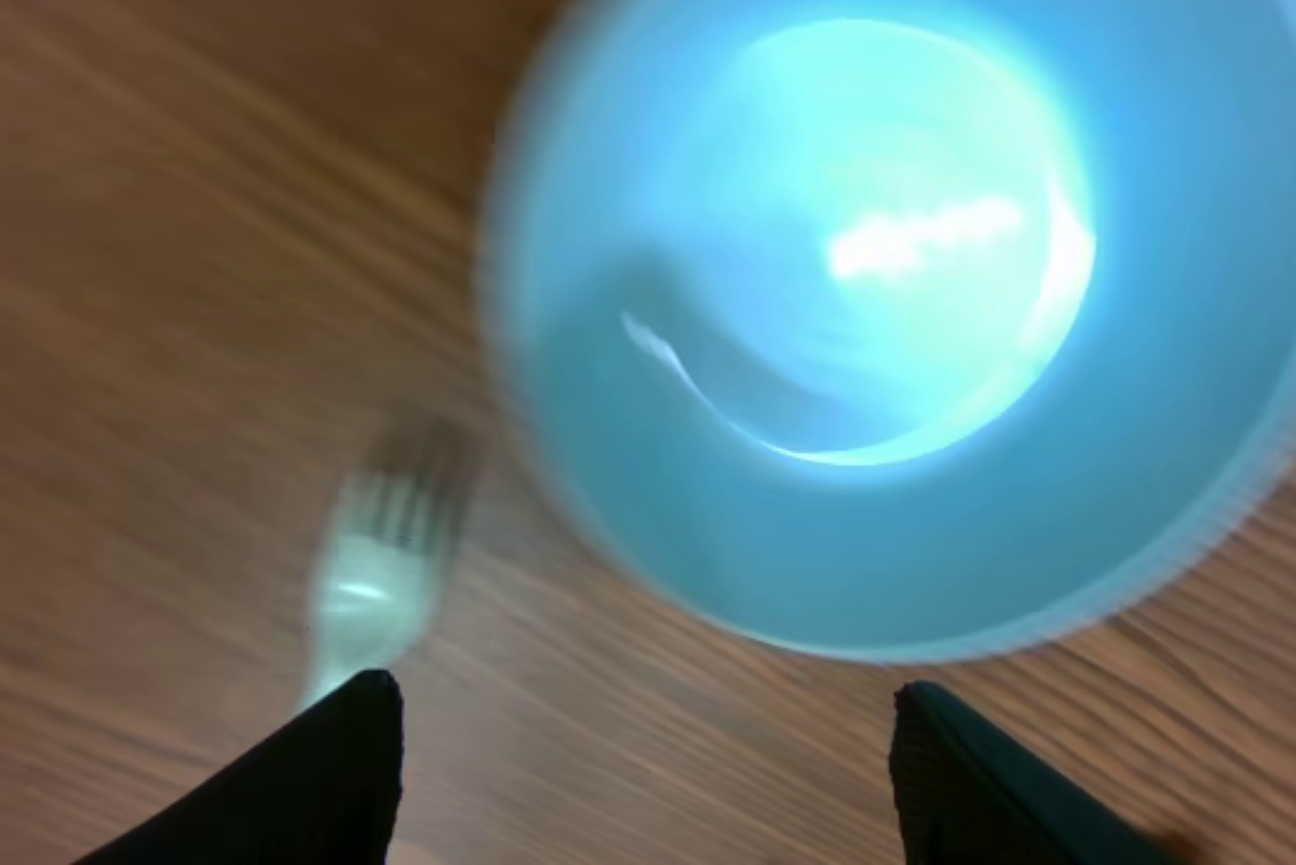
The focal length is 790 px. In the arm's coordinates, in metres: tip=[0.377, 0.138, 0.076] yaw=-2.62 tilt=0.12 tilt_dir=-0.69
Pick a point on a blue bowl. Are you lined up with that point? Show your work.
Blue bowl: at (917, 305)
Going straight down, the gripper lands at: (663, 498)
Error right in the image ≈ 0.050 m
Error up in the image ≈ 0.035 m
Image right, in the arm's axes = (cos(yaw), sin(yaw)) = (cos(-2.62), sin(-2.62)) = (-0.867, -0.498)
Image up, in the arm's axes = (-sin(yaw), cos(yaw)) = (0.498, -0.867)
Move = error right * image right + error up * image up = 0.050 * (-0.867, -0.498) + 0.035 * (0.498, -0.867) = (-0.026, -0.055) m
New position = tip + move = (0.377, 0.138) + (-0.026, -0.055) = (0.351, 0.083) m
Length of the move = sqrt((-0.026)^2 + (-0.055)^2) = 0.061 m
Lined up (within 0.02 m)? 0.061 >= 0.02, so no
